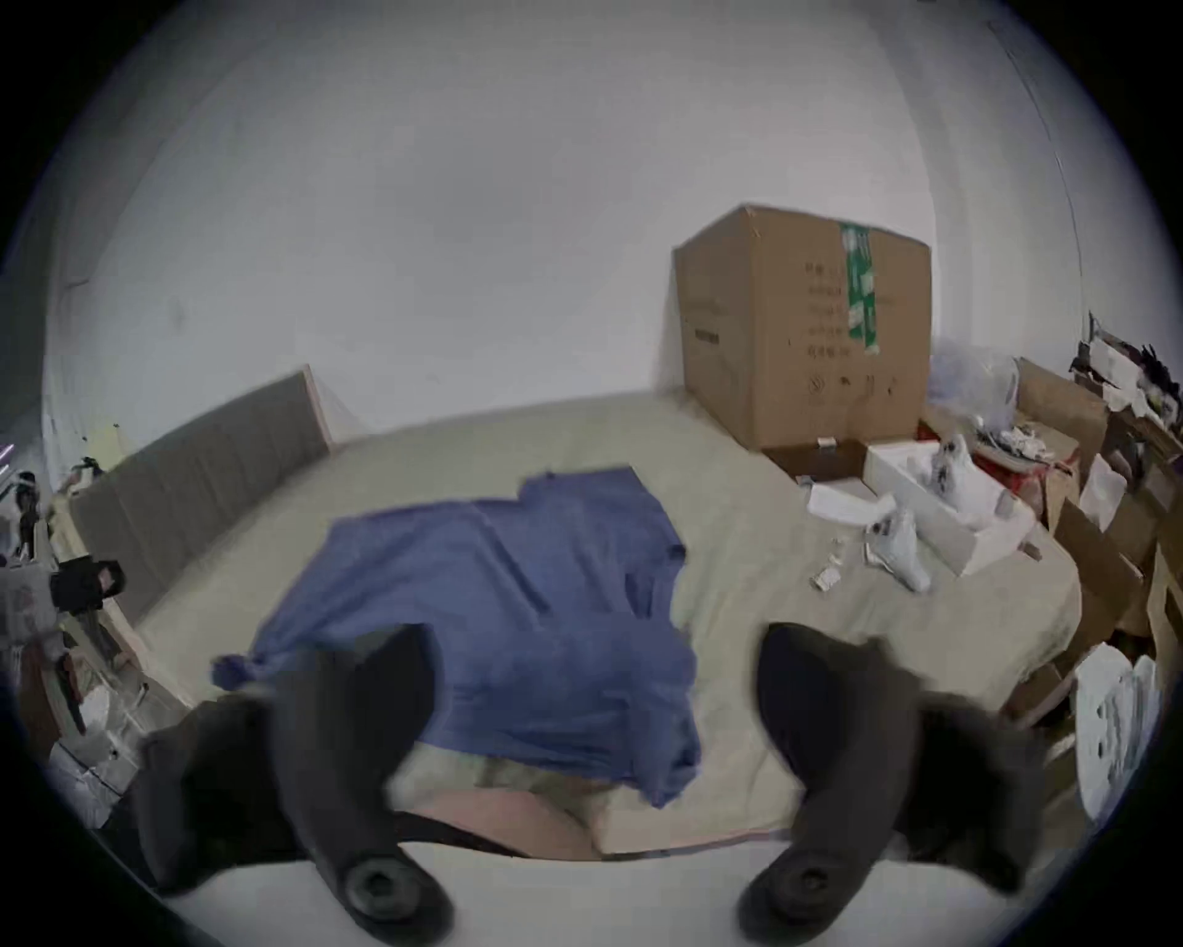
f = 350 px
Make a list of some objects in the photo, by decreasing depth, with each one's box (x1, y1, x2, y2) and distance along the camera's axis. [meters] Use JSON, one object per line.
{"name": "large cardboard box", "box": [675, 205, 931, 449], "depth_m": 0.575}
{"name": "white paper", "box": [807, 484, 896, 528], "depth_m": 0.485}
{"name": "blue t-shirt", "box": [214, 468, 701, 807], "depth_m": 0.378}

